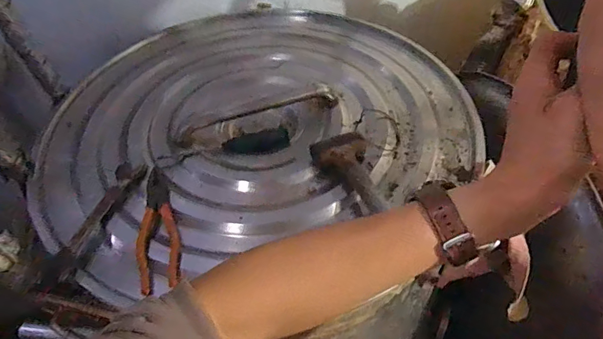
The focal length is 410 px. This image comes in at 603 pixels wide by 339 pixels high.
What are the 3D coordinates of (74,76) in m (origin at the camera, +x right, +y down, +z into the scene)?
(-0.466, -0.192, 0.833)

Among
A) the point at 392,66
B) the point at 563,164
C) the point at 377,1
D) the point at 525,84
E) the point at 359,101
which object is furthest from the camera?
the point at 377,1

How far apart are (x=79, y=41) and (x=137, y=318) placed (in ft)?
2.35

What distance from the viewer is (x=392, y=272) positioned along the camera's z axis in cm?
30.9

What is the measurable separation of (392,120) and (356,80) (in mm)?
111

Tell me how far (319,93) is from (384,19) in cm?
42.9

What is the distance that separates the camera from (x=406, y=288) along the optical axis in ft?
1.76

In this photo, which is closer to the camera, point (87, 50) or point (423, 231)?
point (423, 231)

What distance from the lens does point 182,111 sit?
686mm

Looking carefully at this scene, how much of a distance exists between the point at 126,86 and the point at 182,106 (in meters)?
0.12

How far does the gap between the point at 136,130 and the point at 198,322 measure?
1.555 ft

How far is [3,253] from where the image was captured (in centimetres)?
47.7

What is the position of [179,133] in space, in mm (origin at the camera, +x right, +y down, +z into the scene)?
(-197, -57, 655)

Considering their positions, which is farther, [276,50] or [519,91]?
[276,50]

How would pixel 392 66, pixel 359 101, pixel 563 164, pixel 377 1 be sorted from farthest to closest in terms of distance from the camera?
pixel 377 1
pixel 392 66
pixel 359 101
pixel 563 164

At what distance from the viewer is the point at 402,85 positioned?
28.72 inches

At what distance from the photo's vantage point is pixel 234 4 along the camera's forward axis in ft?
3.07

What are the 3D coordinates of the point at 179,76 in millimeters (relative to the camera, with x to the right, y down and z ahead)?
(-227, -174, 754)

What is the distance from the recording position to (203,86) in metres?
0.74

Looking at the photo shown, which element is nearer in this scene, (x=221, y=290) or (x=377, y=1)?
(x=221, y=290)

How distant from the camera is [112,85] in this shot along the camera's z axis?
734mm

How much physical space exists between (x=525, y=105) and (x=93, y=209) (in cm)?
52.2

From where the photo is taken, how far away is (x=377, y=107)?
689mm
